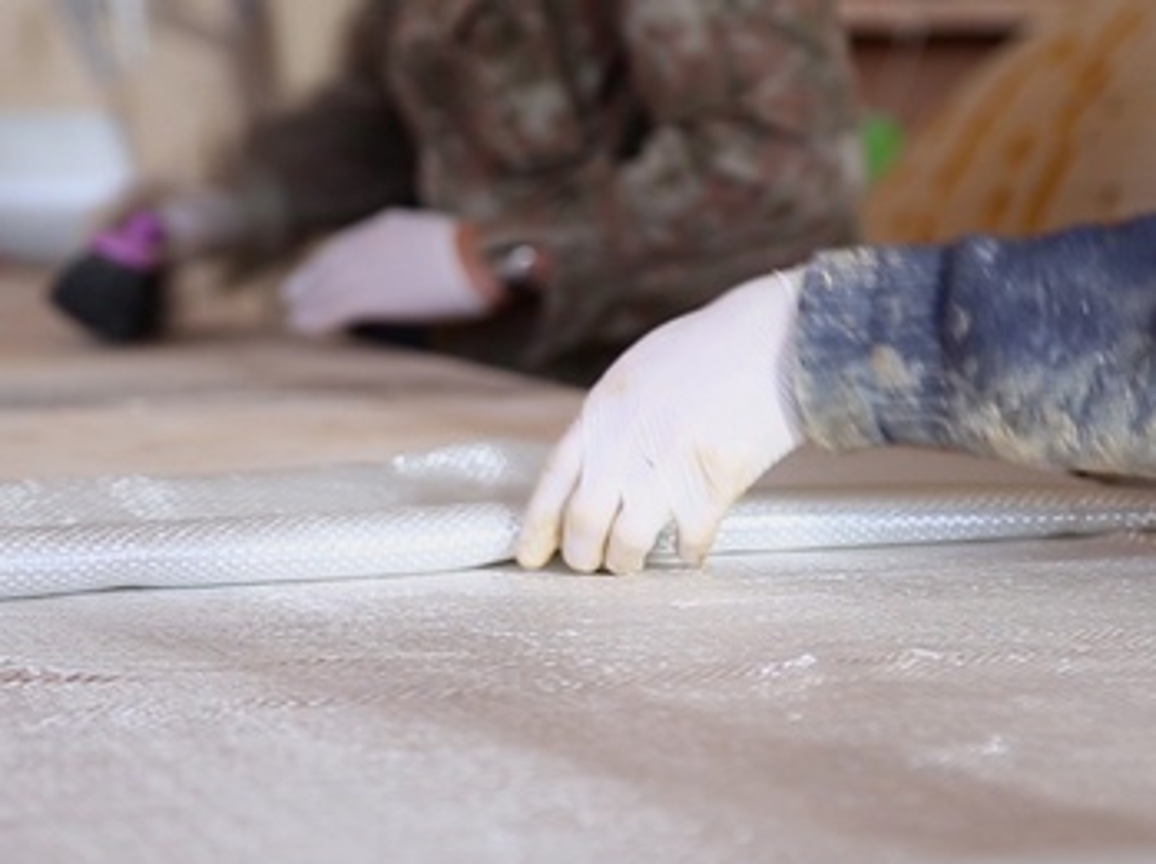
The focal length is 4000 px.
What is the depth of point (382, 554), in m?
1.92
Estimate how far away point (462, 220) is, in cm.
307.2
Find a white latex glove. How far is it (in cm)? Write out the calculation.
Pixel: (670, 435)
Edge pixels: (534, 567), (799, 276)
Size in pixels = √((799 − 534)² + (567 − 276)²) = 394 px
True size ≈ 18.7 cm
Distance = focal length × true size / size in pixels = 4000 × 18.7 / 394 = 189.8 cm
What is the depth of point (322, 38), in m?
3.40
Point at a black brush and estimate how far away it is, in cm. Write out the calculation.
Pixel: (117, 283)
Edge pixels: (94, 336), (154, 213)
Size in pixels = √((154 − 94)² + (336 − 213)²) = 137 px
True size ≈ 10.5 cm
Distance = focal length × true size / size in pixels = 4000 × 10.5 / 137 = 306.6 cm
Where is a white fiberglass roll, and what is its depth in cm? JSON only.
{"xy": [276, 544], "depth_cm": 189.5}
